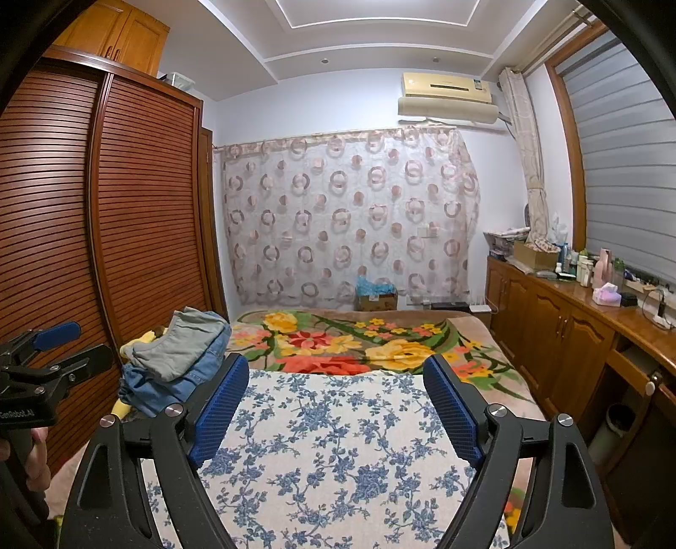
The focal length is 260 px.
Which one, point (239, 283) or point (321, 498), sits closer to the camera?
point (321, 498)

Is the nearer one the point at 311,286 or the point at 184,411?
the point at 184,411

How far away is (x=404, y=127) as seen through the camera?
1876 millimetres

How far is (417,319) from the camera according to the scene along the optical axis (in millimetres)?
1485

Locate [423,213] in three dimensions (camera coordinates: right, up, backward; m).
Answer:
(0.735, 0.641, -2.031)

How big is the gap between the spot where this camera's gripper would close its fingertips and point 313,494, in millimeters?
254

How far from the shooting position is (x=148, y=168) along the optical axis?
2.852 feet

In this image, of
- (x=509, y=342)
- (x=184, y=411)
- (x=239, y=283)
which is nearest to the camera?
(x=184, y=411)

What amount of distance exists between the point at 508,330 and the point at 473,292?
1.713 ft

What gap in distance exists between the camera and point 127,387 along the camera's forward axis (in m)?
0.377

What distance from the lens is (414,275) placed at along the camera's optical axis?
2156mm

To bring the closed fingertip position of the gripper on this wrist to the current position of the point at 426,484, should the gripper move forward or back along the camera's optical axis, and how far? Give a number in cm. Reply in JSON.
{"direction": "forward", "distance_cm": 12.5}

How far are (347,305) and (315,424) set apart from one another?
1.919m

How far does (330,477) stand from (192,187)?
1436 mm

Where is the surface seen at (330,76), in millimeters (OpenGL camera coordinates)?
(-25, 1947, -1846)

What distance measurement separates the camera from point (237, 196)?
2204 mm

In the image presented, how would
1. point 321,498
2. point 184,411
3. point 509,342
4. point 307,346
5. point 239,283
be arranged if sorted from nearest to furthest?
1. point 184,411
2. point 321,498
3. point 307,346
4. point 509,342
5. point 239,283

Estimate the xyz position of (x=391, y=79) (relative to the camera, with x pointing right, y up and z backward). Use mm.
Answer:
(512, 1875, -1774)

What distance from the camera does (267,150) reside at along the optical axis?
2080 mm

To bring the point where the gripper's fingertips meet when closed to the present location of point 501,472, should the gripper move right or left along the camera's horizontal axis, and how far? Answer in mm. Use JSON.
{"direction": "right", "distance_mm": 47}

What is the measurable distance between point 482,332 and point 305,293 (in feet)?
4.950

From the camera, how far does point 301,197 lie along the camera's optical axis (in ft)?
7.030

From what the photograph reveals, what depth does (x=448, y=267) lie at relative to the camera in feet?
6.834

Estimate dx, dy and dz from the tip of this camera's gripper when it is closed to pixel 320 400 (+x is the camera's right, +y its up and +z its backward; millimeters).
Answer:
(-23, -159, -326)

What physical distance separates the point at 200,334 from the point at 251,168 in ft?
6.743

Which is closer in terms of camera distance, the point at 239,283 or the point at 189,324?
the point at 189,324

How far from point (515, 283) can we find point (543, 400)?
837mm
